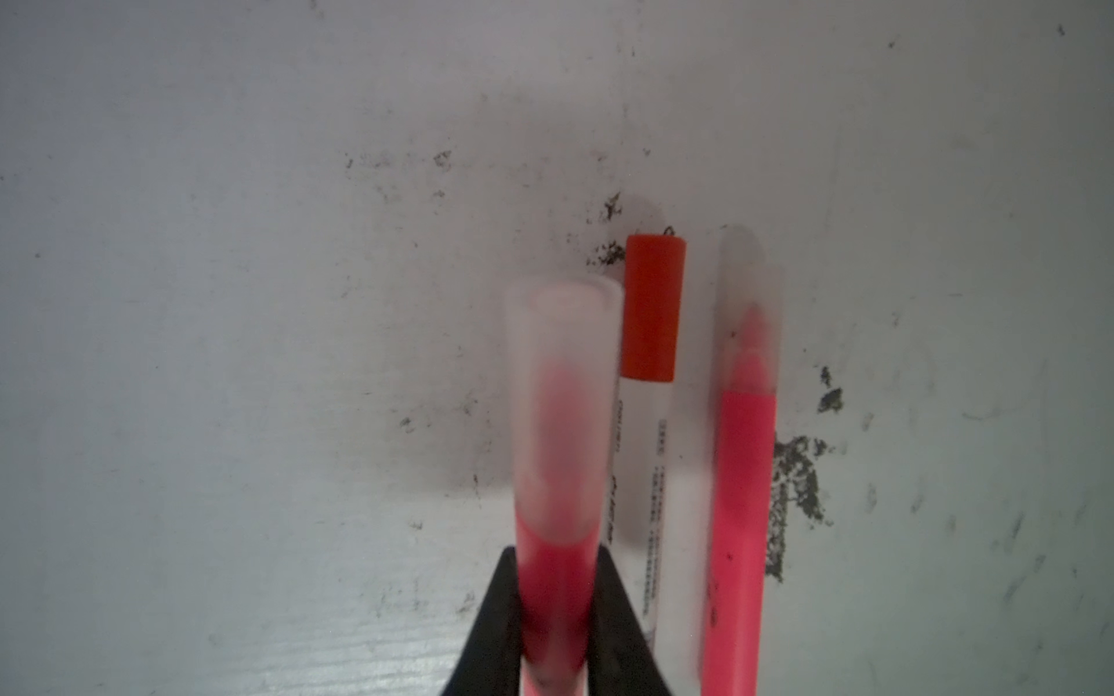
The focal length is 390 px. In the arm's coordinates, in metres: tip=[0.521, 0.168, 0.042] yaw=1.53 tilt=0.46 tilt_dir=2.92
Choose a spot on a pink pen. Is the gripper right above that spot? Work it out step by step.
Pink pen: pixel (554, 559)
Where the gripper would land: (551, 565)
Error right in the picture ~ 0.000 m
Error up in the picture ~ 0.011 m
Picture right, in the arm's axes = (cos(yaw), sin(yaw)) = (cos(1.53), sin(1.53)) = (0.041, 0.999)
Picture up, in the arm's axes = (-sin(yaw), cos(yaw)) = (-0.999, 0.041)
Move = error right * picture right + error up * picture up = 0.000 * (0.041, 0.999) + 0.011 * (-0.999, 0.041) = (-0.011, 0.000) m
New position = tip + move = (0.521, 0.168) + (-0.011, 0.000) = (0.510, 0.168) m
Length of the move = sqrt((-0.011)**2 + 0.000**2) = 0.011 m
Lined up (within 0.02 m)? 0.011 < 0.02, so yes
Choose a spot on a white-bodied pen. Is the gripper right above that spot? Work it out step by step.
White-bodied pen: pixel (648, 482)
Where the gripper would land: (551, 565)
Error right in the picture ~ 0.028 m
Error up in the picture ~ 0.013 m
Picture right, in the arm's axes = (cos(yaw), sin(yaw)) = (cos(1.53), sin(1.53)) = (0.041, 0.999)
Picture up, in the arm's axes = (-sin(yaw), cos(yaw)) = (-0.999, 0.041)
Move = error right * picture right + error up * picture up = 0.028 * (0.041, 0.999) + 0.013 * (-0.999, 0.041) = (-0.012, 0.029) m
New position = tip + move = (0.521, 0.168) + (-0.012, 0.029) = (0.509, 0.197) m
Length of the move = sqrt((-0.012)**2 + 0.029**2) = 0.031 m
Lined up (within 0.02 m)? 0.031 >= 0.02, so no
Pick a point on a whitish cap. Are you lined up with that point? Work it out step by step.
Whitish cap: pixel (750, 301)
Where the gripper would land: (551, 565)
Error right in the picture ~ 0.065 m
Error up in the picture ~ 0.062 m
Picture right, in the arm's axes = (cos(yaw), sin(yaw)) = (cos(1.53), sin(1.53)) = (0.041, 0.999)
Picture up, in the arm's axes = (-sin(yaw), cos(yaw)) = (-0.999, 0.041)
Move = error right * picture right + error up * picture up = 0.065 * (0.041, 0.999) + 0.062 * (-0.999, 0.041) = (-0.059, 0.067) m
New position = tip + move = (0.521, 0.168) + (-0.059, 0.067) = (0.462, 0.235) m
Length of the move = sqrt((-0.059)**2 + 0.067**2) = 0.089 m
Lined up (within 0.02 m)? 0.089 >= 0.02, so no
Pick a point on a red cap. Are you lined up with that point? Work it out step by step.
Red cap: pixel (654, 307)
Where the gripper would land: (551, 565)
Error right in the picture ~ 0.031 m
Error up in the picture ~ 0.059 m
Picture right, in the arm's axes = (cos(yaw), sin(yaw)) = (cos(1.53), sin(1.53)) = (0.041, 0.999)
Picture up, in the arm's axes = (-sin(yaw), cos(yaw)) = (-0.999, 0.041)
Move = error right * picture right + error up * picture up = 0.031 * (0.041, 0.999) + 0.059 * (-0.999, 0.041) = (-0.058, 0.033) m
New position = tip + move = (0.521, 0.168) + (-0.058, 0.033) = (0.463, 0.201) m
Length of the move = sqrt((-0.058)**2 + 0.033**2) = 0.067 m
Lined up (within 0.02 m)? 0.067 >= 0.02, so no
